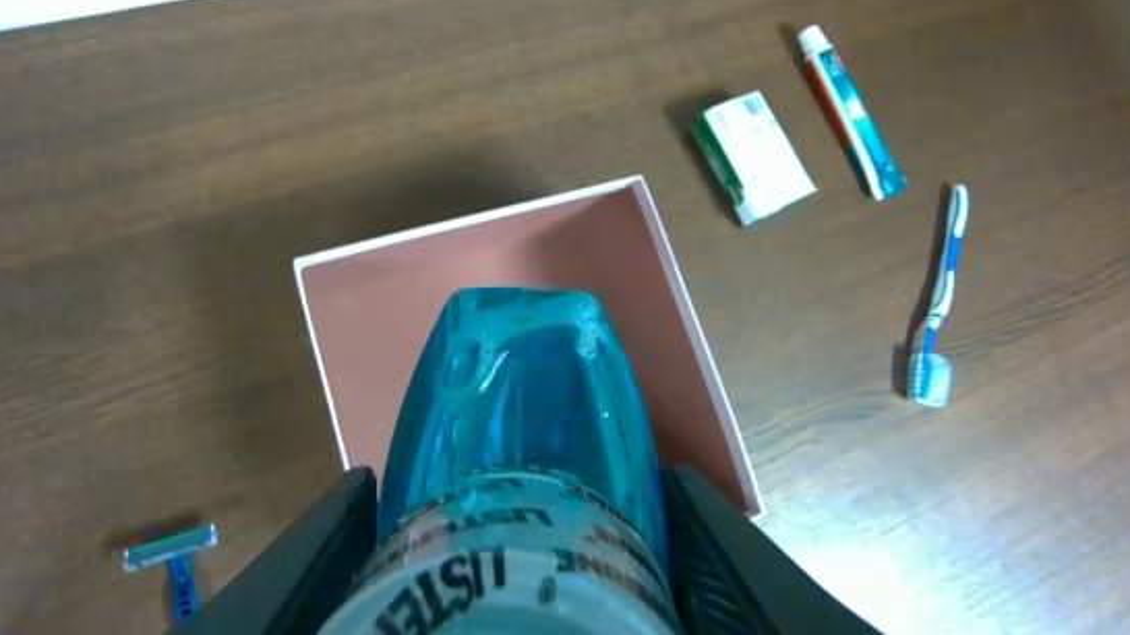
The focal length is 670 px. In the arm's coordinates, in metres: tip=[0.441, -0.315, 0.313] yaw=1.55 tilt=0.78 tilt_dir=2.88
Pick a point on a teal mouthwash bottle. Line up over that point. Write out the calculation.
Teal mouthwash bottle: pixel (522, 433)
Going straight down, the gripper lands at: (520, 501)
Error right in the image ≈ -0.003 m
Error up in the image ≈ 0.009 m
Image right, in the arm's axes = (cos(yaw), sin(yaw)) = (cos(1.55), sin(1.55)) = (0.021, 1.000)
Image up, in the arm's axes = (-sin(yaw), cos(yaw)) = (-1.000, 0.021)
Move = error right × image right + error up × image up = -0.003 × (0.021, 1.000) + 0.009 × (-1.000, 0.021) = (-0.009, -0.003) m
Target = tip + move = (0.441, -0.315) + (-0.009, -0.003) = (0.432, -0.318) m
Distance to move = √((-0.009)² + (-0.003)²) = 0.009 m
Lined up to begin with (within 0.02 m)? 0.009 < 0.02, so yes
